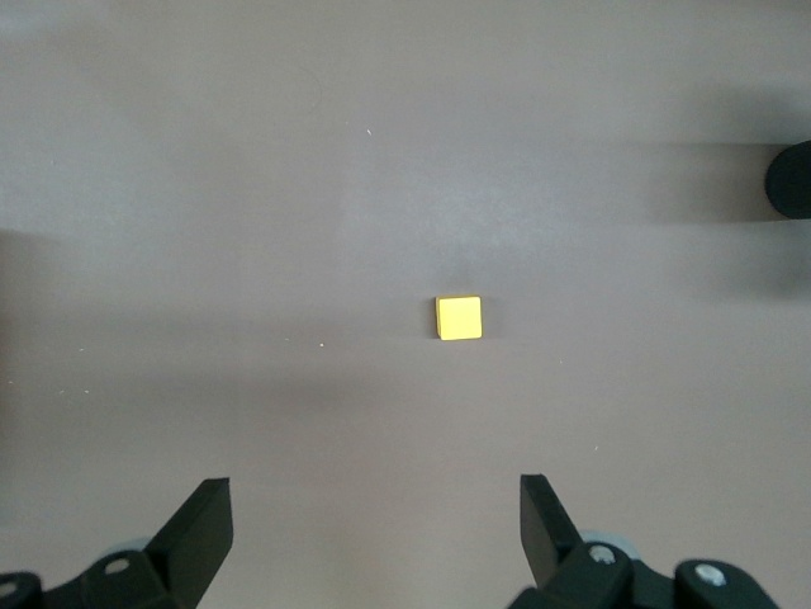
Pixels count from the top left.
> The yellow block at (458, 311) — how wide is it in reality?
Approx. 0.052 metres
